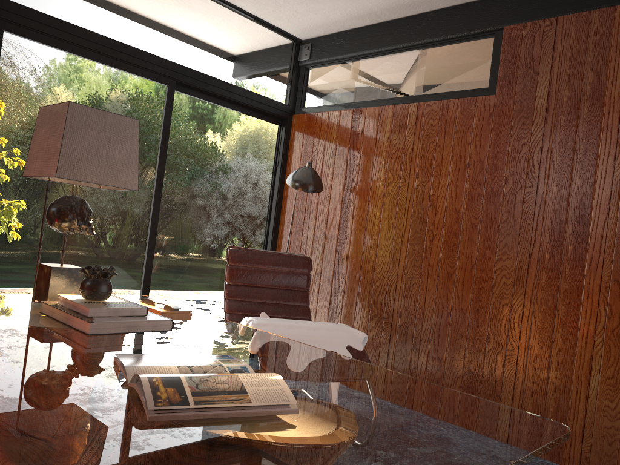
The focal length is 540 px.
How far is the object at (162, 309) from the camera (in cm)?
204.3
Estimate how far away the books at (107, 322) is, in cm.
177.3
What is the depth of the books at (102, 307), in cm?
176.4
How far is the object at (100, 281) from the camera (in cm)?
176.1
